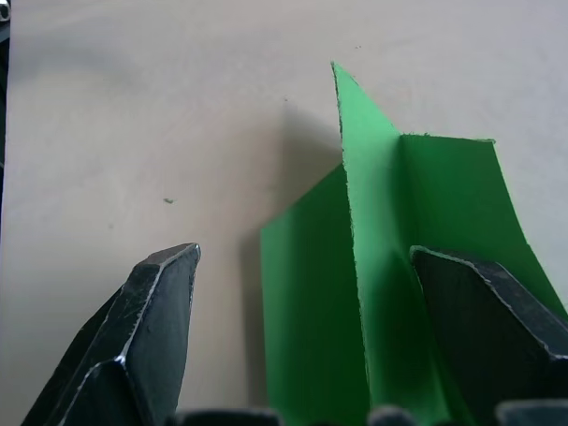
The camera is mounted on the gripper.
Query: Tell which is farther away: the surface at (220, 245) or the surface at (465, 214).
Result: the surface at (220, 245)
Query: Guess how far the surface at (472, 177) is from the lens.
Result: roughly 9.7 cm
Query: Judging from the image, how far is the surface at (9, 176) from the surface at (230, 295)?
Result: roughly 13.0 cm
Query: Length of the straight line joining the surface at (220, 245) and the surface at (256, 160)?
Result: roughly 4.4 cm
